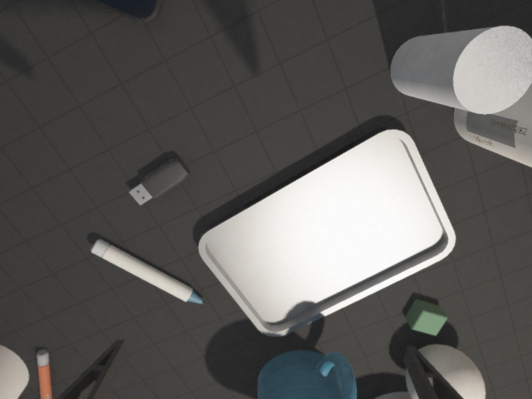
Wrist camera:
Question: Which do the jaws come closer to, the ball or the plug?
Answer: the plug

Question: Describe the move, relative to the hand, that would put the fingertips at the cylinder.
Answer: right: 8.4 centimeters, then up: 9.7 centimeters, then forward: 5.9 centimeters

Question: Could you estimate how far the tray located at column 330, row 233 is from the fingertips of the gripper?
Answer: 13.7 centimeters

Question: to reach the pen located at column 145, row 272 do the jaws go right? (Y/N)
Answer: N

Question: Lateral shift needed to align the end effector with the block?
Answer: right: 12.3 centimeters

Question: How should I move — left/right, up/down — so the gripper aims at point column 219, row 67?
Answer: left: 3.0 centimeters, then up: 9.4 centimeters

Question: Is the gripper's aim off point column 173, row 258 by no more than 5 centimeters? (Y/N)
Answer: N

